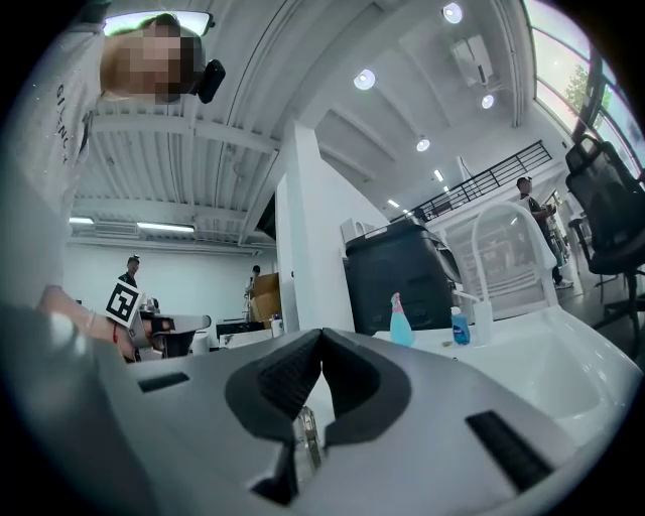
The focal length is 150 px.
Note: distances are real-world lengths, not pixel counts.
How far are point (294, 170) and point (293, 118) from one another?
2.569 feet

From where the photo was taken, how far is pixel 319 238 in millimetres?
878

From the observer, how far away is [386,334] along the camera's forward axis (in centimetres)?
62.1

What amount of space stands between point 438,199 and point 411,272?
5.69 metres

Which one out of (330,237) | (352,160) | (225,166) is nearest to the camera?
(330,237)

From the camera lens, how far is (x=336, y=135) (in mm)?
3878

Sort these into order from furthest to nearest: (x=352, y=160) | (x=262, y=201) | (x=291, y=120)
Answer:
(x=352, y=160)
(x=262, y=201)
(x=291, y=120)

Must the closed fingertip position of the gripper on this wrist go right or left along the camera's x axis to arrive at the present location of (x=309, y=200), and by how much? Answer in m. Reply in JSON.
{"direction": "left", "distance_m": 0.069}

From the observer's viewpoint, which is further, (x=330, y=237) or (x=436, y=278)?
(x=330, y=237)

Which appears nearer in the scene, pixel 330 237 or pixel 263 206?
pixel 330 237

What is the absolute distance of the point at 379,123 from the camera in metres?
3.63

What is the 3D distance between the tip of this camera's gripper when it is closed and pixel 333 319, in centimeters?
70.3

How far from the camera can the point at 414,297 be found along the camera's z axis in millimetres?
683

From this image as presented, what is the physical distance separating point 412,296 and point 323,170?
1.10m

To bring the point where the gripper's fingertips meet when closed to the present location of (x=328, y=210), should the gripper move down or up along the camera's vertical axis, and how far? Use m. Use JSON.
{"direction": "up", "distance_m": 0.364}

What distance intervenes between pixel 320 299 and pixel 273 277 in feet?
3.78

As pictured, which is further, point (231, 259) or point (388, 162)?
point (388, 162)

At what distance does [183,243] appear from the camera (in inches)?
124.74

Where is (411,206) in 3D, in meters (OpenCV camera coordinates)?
(3.496, -1.939, 5.276)

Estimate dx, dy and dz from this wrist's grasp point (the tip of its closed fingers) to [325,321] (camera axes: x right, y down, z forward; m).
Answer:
(0.023, 0.274, 0.609)

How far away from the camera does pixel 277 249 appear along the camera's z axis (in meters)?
1.79

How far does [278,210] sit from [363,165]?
15.486 ft

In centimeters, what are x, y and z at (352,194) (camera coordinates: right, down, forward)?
(66.5, -135.5, 316.2)

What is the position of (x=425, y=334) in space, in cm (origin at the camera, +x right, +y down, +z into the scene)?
(40.5, 30.6, 48.8)

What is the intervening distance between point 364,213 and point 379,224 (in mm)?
538

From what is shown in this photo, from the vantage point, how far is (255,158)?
1.80 meters

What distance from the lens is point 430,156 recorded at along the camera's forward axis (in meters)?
4.19
